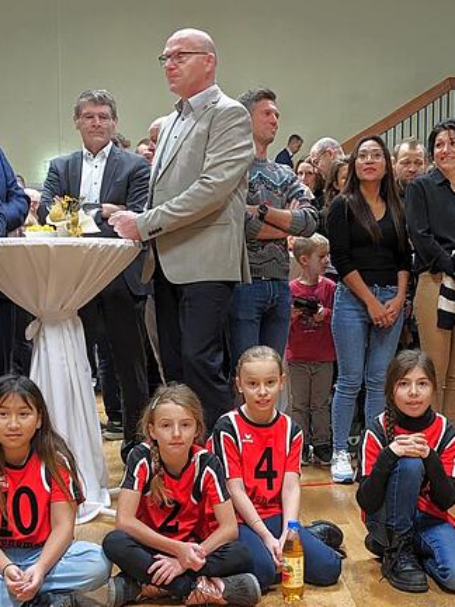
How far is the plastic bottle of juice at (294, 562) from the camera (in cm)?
256.6
